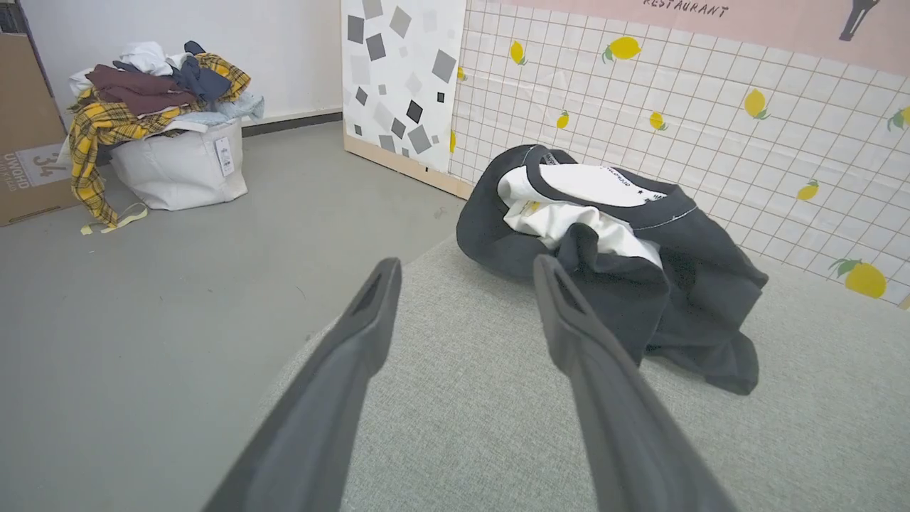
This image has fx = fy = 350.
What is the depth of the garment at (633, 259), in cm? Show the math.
Actual size ≈ 25.7 cm
Endpoints: (487, 167), (739, 326)
Apparent size = √((739 − 487)² + (326 − 167)²) = 298 px
Distance = focal length × actual size / apparent size = 350 × 25.7 / 298 = 30.2 cm
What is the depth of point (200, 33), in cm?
131.6
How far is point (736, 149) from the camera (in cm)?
80.4
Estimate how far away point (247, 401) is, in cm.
60.7
